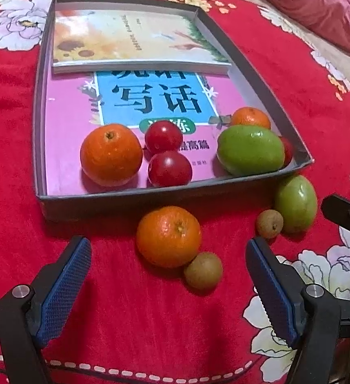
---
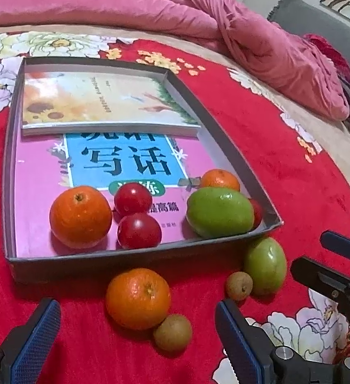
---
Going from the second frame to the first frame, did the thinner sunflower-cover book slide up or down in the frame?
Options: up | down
up
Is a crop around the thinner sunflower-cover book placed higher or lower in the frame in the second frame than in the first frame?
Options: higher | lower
lower
